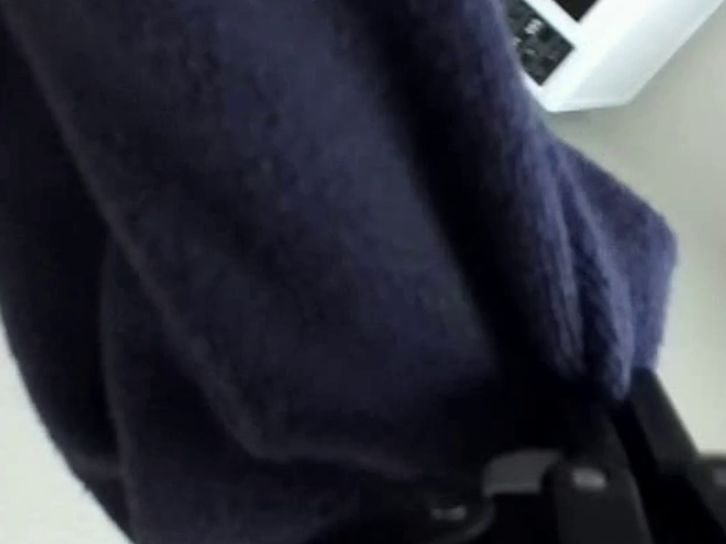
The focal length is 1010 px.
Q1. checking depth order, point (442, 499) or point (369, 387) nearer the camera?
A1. Point (442, 499).

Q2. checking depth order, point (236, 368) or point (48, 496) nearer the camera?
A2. Point (236, 368).

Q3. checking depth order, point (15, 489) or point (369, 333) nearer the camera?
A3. Point (369, 333).

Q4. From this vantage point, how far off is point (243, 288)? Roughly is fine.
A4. 14 cm.

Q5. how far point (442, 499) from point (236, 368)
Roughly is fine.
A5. 4 cm.

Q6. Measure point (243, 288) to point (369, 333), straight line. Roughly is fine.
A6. 2 cm.

